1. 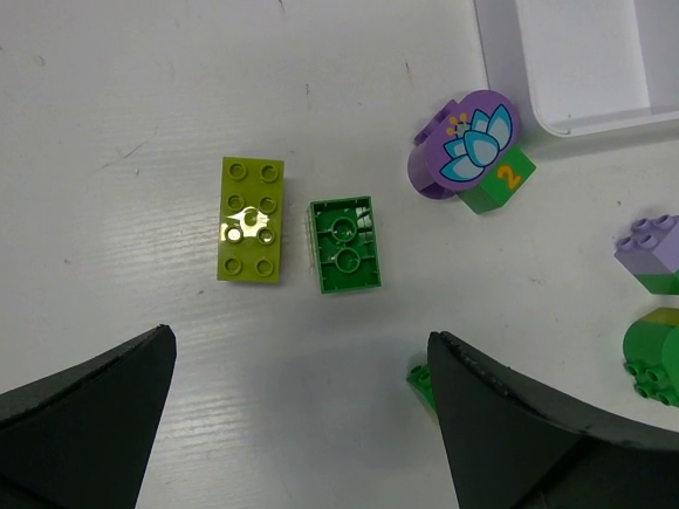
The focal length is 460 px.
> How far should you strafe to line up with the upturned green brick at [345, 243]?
1.9 cm right
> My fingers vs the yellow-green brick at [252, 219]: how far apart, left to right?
2.9 cm left
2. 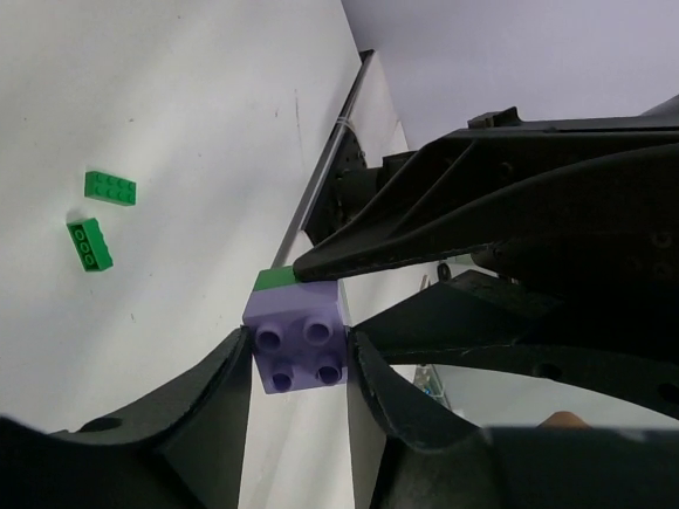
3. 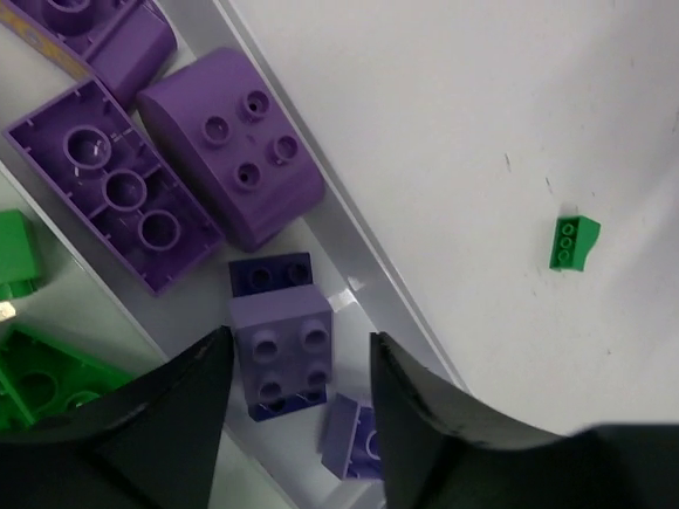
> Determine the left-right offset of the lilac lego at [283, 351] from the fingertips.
0.5 cm left
